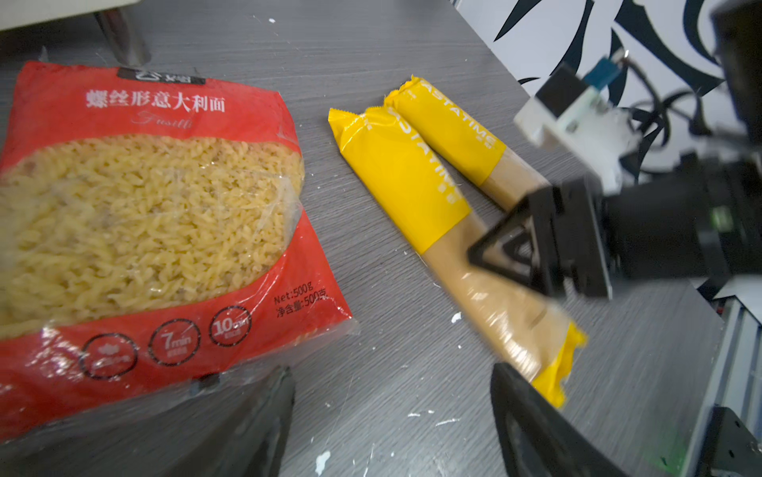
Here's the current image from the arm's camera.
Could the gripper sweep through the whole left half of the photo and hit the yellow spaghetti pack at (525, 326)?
no
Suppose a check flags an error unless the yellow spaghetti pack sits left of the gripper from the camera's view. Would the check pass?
no
